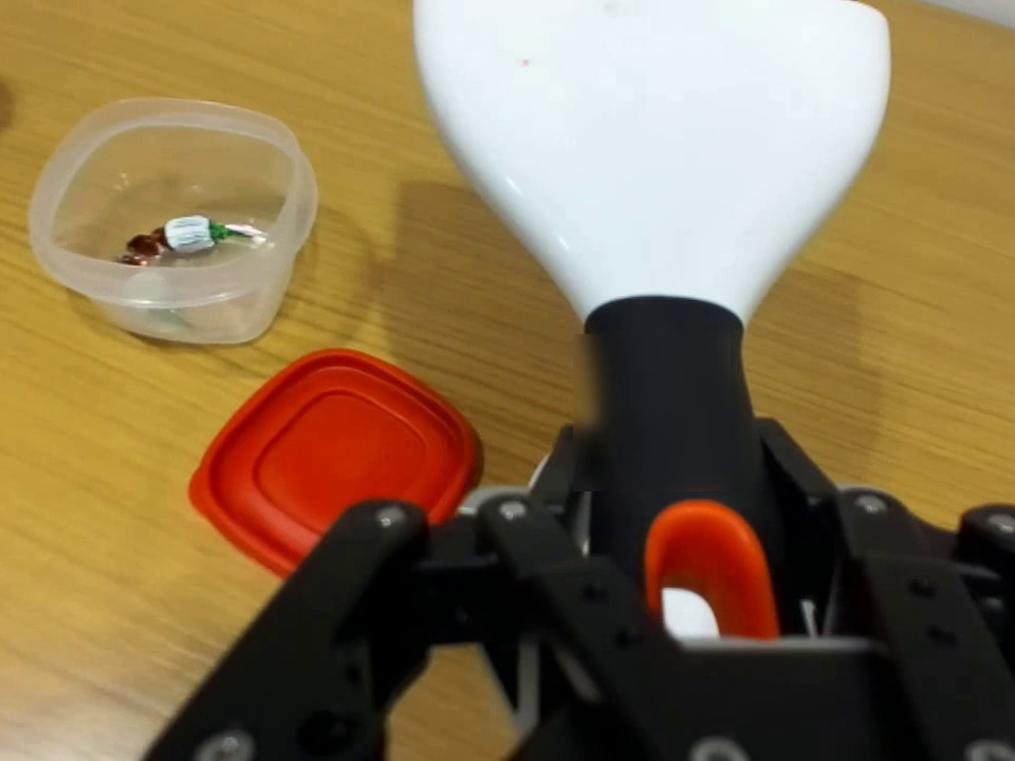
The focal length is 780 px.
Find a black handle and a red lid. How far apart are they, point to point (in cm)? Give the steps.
Black handle: at (681, 452), depth ~ 14.3 cm
Red lid: at (343, 437), depth ~ 37.2 cm
Difference in the image plane ~ 11.6 cm
Depth difference = 37.2 - 14.3 = 22.9 cm
Distance = sqrt(difference in the image plane**2 + depth difference**2) = sqrt(11.6**2 + 22.9**2) = 25.7 cm
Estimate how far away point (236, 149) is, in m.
0.403
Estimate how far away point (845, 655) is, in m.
0.091
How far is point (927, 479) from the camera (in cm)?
42.3
